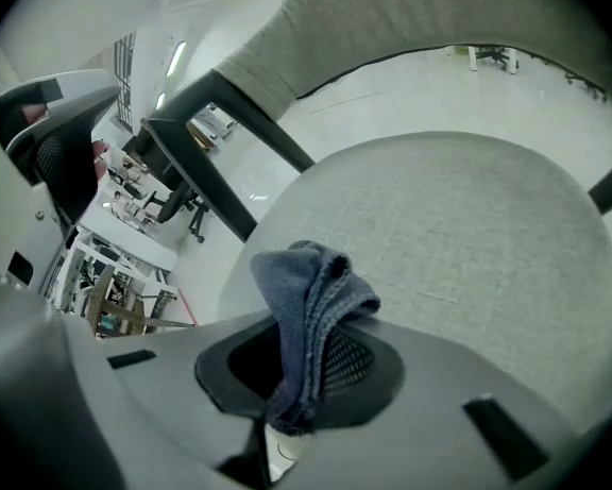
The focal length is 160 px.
Quick one: depth of the surface at (260, 106), in mm? A rough figure will do. Say it as you would aloud.

One hundred sixty-three millimetres.

Camera distance of the surface at (245, 146), in mm? A rough figure will do. Say it as you would aloud.

Two thousand eighty-three millimetres.

Depth difference? the surface at (174, 253) vs. the surface at (211, 204). I need it in mm. A rough figure will do. Say it as you would aloud.

One thousand three hundred eighty-six millimetres.

